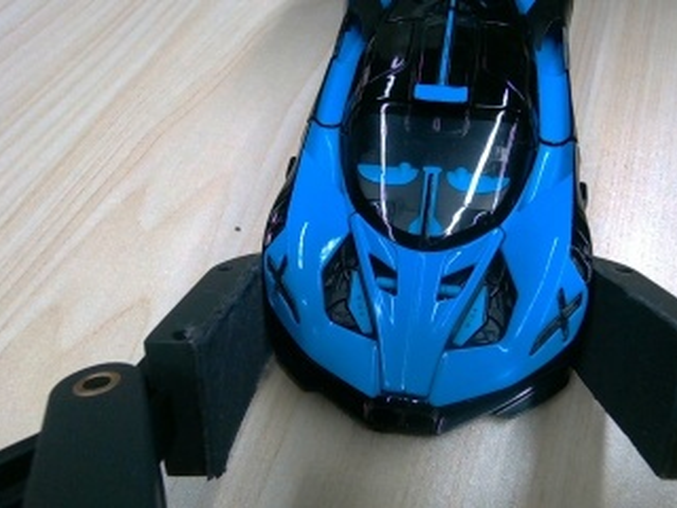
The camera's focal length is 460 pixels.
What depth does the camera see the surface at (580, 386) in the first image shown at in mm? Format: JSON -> {"answer_mm": 93}
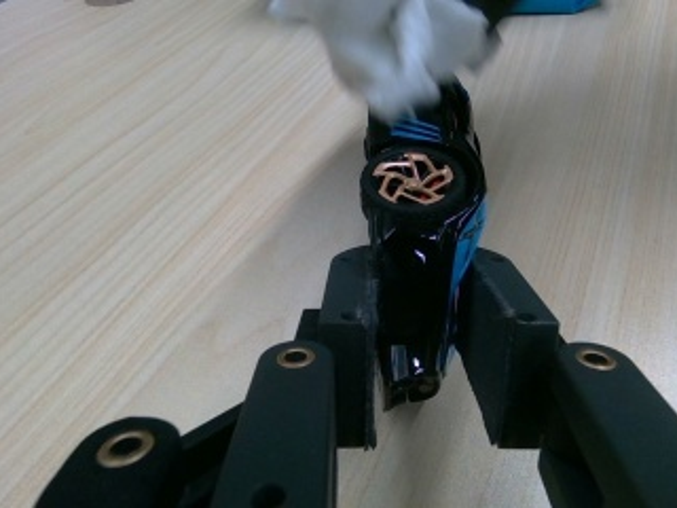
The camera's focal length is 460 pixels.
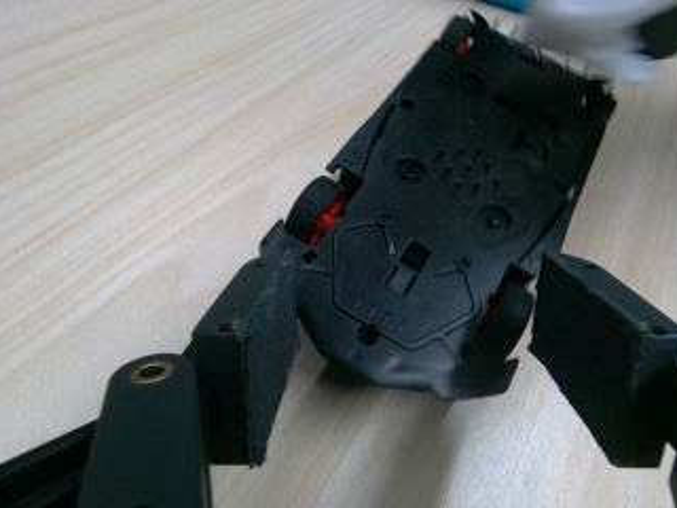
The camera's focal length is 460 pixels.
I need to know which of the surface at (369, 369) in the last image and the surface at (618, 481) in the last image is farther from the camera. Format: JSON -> {"answer": "surface at (618, 481) in the last image"}
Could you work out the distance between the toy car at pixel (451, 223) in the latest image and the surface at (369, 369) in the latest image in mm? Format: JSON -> {"answer_mm": 37}
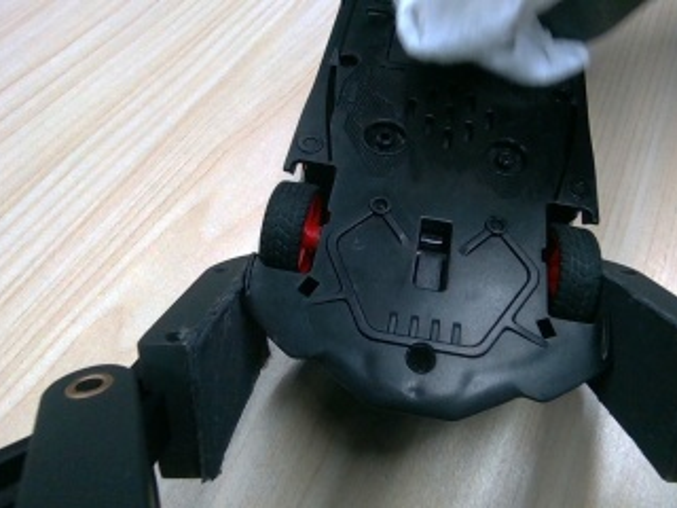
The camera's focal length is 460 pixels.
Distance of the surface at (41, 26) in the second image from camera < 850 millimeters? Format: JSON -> {"answer": true}
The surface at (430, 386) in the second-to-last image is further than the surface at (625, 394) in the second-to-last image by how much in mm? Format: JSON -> {"answer_mm": 26}
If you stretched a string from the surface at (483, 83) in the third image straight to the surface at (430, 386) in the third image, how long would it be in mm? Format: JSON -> {"answer_mm": 81}
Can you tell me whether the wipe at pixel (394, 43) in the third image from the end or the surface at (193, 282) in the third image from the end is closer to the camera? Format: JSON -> {"answer": "wipe at pixel (394, 43) in the third image from the end"}
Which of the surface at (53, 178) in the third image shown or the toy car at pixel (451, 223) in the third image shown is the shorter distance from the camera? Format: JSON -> {"answer": "toy car at pixel (451, 223) in the third image shown"}
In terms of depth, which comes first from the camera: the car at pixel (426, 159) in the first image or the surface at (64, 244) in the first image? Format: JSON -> {"answer": "car at pixel (426, 159) in the first image"}
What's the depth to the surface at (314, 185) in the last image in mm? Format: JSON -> {"answer_mm": 88}
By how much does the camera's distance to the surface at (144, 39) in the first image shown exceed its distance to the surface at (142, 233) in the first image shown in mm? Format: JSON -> {"answer_mm": 44}
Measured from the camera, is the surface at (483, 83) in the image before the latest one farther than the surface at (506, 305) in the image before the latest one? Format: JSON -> {"answer": true}
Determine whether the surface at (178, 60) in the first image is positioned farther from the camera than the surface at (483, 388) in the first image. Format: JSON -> {"answer": true}
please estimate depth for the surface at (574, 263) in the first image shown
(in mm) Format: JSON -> {"answer_mm": 77}
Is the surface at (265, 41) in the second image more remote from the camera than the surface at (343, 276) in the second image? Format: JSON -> {"answer": true}
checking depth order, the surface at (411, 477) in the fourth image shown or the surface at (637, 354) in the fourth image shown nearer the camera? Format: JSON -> {"answer": "surface at (637, 354) in the fourth image shown"}
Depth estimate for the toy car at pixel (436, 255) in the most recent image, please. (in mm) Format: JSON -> {"answer_mm": 80}
